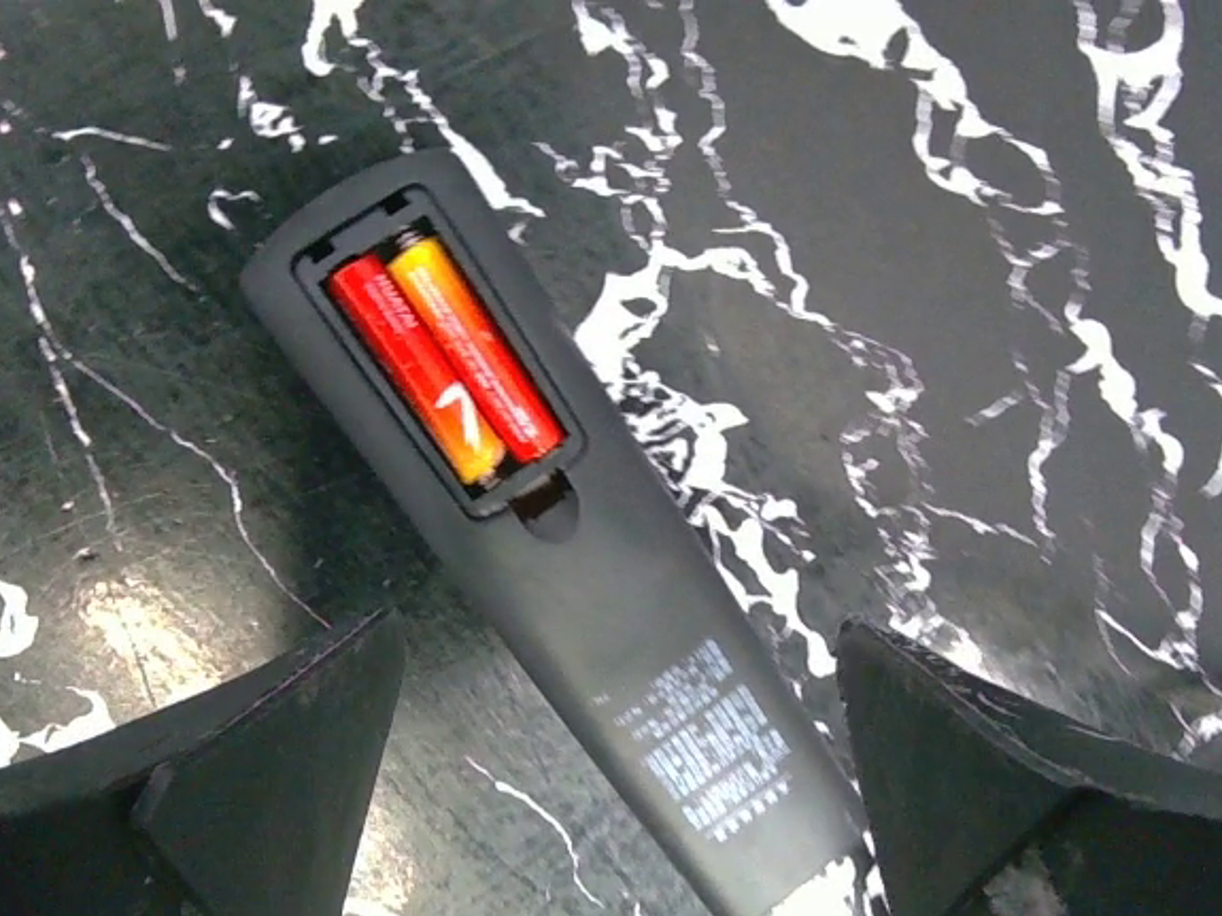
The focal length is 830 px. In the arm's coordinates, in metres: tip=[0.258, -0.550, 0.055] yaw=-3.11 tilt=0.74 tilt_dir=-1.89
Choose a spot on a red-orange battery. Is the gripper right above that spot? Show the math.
Red-orange battery: pixel (406, 351)
Going straight down, the gripper lands at: (586, 596)
Gap right in the picture: about -0.034 m
Gap up in the picture: about 0.048 m
Picture right, in the arm's axes = (cos(yaw), sin(yaw)) = (cos(-3.11), sin(-3.11)) = (-1.000, -0.032)
Picture up, in the arm's axes = (-sin(yaw), cos(yaw)) = (0.032, -1.000)
Move = gap right * picture right + gap up * picture up = -0.034 * (-1.000, -0.032) + 0.048 * (0.032, -1.000) = (0.036, -0.047) m
New position = tip + move = (0.258, -0.550) + (0.036, -0.047) = (0.294, -0.597) m
Distance to move = sqrt(0.036^2 + (-0.047)^2) = 0.059 m
Lined up (within 0.02 m)? 0.059 >= 0.02, so no
